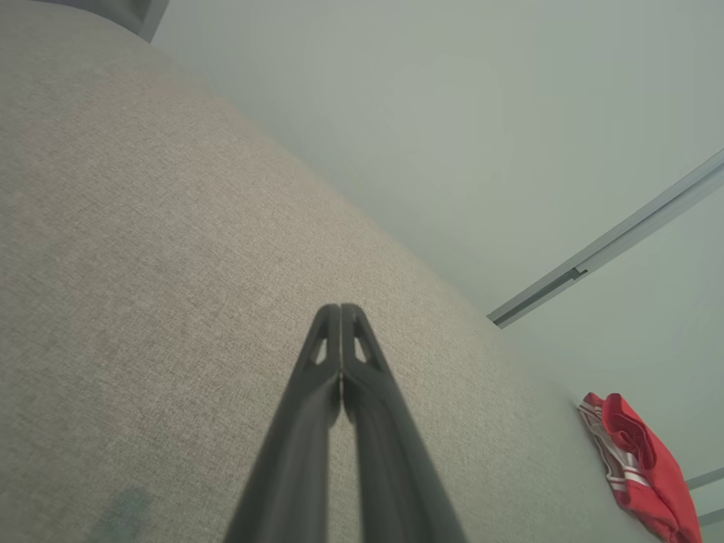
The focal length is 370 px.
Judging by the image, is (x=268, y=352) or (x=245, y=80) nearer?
(x=268, y=352)

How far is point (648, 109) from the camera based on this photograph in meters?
0.703

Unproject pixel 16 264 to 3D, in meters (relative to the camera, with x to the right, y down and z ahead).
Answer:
(-0.163, -0.004, 0.163)

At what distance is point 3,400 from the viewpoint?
0.132 m

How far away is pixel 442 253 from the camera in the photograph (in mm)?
886

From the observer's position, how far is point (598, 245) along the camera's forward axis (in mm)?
847

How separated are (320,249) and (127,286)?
0.180 meters

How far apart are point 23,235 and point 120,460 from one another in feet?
0.398

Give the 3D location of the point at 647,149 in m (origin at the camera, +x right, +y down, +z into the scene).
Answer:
(0.557, -0.238, 0.739)

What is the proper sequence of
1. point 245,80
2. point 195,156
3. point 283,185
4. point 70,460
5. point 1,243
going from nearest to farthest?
point 70,460 < point 1,243 < point 195,156 < point 283,185 < point 245,80

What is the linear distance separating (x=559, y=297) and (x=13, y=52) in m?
1.024

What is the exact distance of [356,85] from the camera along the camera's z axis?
0.720m

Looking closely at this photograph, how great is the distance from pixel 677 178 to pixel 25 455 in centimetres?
102.7

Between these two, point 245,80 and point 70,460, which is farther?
point 245,80

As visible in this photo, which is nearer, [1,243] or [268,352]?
[1,243]

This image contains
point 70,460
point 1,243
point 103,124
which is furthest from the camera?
point 103,124

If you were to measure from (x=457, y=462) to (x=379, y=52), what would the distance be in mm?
684

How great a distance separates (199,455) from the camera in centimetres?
16.9

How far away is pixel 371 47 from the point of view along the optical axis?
2.252 feet

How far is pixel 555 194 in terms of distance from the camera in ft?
2.615

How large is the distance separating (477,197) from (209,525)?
30.57 inches

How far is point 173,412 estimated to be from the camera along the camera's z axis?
0.172m

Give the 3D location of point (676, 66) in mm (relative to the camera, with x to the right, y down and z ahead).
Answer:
(555, -363, 664)
